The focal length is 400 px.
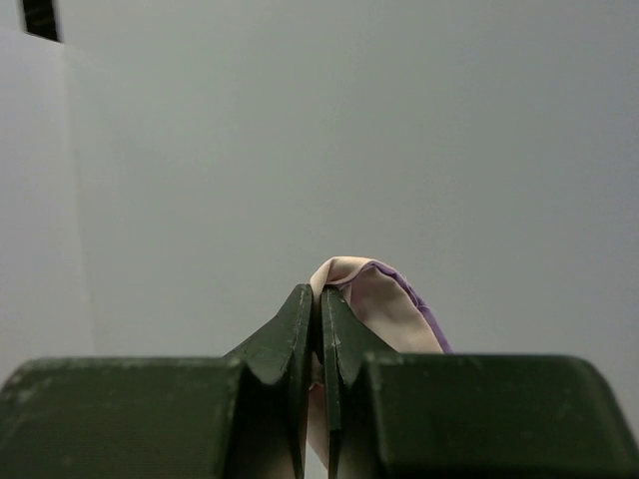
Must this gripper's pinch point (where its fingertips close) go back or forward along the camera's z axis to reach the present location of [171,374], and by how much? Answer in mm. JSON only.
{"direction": "back", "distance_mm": 116}

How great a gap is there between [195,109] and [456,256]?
39.8cm

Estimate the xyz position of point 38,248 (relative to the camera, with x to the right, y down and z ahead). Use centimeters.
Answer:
(-46.8, 1.8, 65.5)

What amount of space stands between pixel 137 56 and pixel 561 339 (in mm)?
662

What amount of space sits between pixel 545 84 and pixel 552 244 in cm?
15.6

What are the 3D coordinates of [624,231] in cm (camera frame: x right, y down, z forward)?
(28.8, -0.7, 36.2)

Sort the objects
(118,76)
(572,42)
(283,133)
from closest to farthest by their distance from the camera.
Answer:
(572,42)
(283,133)
(118,76)

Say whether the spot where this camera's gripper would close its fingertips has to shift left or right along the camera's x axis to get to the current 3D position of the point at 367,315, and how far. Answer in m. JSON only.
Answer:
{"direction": "right", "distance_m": 0.019}

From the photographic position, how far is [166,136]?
1.886ft

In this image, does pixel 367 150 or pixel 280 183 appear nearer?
pixel 367 150

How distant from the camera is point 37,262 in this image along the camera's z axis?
656mm

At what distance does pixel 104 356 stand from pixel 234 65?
0.543 m

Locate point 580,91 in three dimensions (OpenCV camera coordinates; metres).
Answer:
(0.247, -0.137, 0.362)

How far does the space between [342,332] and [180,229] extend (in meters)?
0.533

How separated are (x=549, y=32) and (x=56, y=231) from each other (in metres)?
0.761

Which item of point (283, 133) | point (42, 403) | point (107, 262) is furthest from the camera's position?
point (107, 262)

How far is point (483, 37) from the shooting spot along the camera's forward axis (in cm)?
39.0

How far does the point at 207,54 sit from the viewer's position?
52.9 centimetres

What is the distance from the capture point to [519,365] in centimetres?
3.3

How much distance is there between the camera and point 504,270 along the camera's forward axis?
40.8 cm

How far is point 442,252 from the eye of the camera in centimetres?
43.1

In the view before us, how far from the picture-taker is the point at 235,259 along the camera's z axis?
0.548 m

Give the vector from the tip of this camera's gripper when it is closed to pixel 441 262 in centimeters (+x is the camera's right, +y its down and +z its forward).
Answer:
(13.8, 0.7, 28.3)

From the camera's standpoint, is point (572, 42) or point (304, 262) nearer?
point (572, 42)

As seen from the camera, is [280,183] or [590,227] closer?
[590,227]

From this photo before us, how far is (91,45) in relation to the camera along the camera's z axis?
0.615 meters

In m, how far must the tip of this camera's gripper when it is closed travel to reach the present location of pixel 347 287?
0.013
